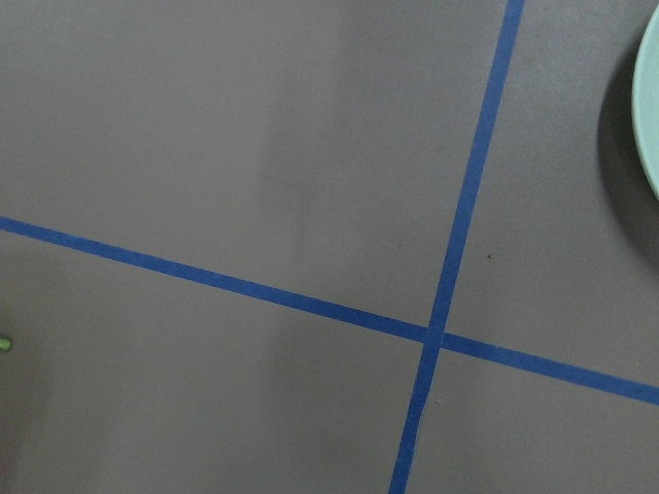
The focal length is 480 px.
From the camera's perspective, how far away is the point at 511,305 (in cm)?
29.3

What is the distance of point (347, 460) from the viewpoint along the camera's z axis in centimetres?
30.7

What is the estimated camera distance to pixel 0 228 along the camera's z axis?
0.366 meters

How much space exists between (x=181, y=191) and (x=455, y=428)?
243 millimetres

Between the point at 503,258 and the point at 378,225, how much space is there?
0.080 metres

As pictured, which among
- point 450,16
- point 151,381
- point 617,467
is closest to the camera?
point 617,467

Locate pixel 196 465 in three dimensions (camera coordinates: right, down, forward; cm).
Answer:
(-9.2, 15.2, 32.7)

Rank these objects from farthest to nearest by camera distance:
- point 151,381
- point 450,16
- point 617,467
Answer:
point 151,381 > point 450,16 > point 617,467

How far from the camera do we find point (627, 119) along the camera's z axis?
284 mm

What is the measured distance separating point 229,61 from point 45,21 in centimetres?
16.0

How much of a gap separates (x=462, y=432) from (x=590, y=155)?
0.613ft

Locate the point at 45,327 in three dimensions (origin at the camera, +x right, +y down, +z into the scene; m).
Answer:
(-0.212, 0.062, 0.354)

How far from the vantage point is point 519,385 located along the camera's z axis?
290mm

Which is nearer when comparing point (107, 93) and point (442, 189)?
point (442, 189)

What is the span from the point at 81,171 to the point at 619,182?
1.202 feet

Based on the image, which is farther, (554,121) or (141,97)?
(141,97)

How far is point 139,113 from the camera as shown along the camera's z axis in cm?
34.8

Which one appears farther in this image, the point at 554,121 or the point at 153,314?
the point at 153,314

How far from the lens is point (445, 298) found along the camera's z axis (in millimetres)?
301

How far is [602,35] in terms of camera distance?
289 mm

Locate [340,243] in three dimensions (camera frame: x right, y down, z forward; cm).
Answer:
(0.7, -0.1, 31.4)

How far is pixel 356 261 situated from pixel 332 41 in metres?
0.150

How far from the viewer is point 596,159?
286 mm
